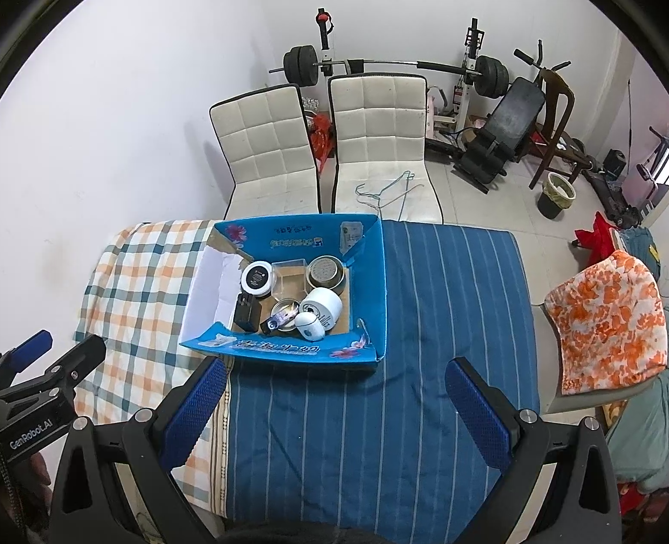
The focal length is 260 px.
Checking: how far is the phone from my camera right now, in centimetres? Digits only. Not found.
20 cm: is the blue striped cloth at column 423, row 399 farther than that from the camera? Yes.
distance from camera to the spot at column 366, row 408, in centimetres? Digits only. 39.9
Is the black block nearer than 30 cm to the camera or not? No.
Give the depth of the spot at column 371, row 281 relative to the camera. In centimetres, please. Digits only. 42.6
